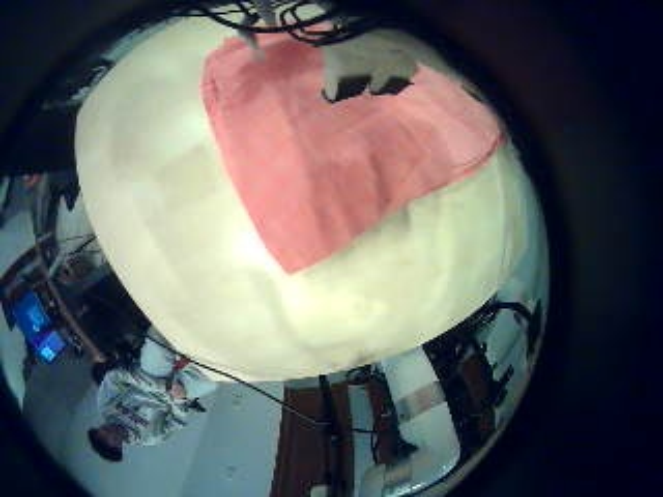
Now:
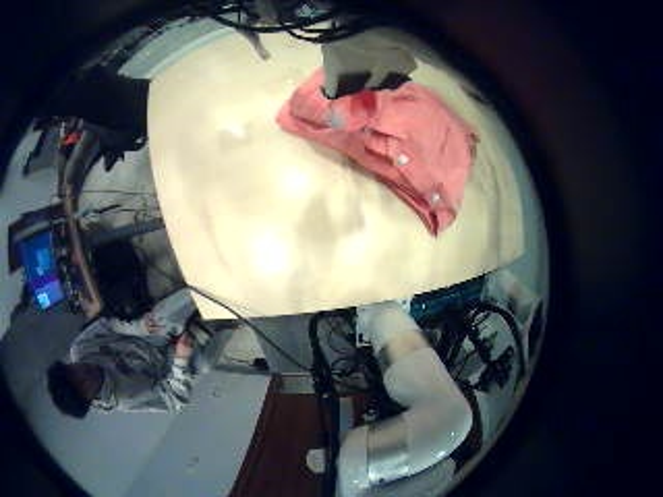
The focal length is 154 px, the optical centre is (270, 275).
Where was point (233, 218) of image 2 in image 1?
[213, 302]
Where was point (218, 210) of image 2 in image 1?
[190, 292]
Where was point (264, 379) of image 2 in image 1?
hidden
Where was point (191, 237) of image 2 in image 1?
[168, 318]
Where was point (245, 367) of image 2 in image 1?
hidden
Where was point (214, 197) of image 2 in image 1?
[178, 276]
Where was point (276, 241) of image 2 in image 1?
[280, 325]
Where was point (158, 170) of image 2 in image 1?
[100, 235]
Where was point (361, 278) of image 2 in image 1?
[384, 342]
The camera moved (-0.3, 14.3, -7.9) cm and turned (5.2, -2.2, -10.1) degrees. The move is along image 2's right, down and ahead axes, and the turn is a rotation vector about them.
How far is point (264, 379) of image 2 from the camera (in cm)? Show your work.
Match in image 1: hidden, so can't triangulate
Depth by eye ≈ 141.9 cm
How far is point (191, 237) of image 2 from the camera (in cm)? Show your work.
Match in image 1: (168, 318)
Lens distortion: too large to triangulate
Depth by eye ≈ 30.2 cm
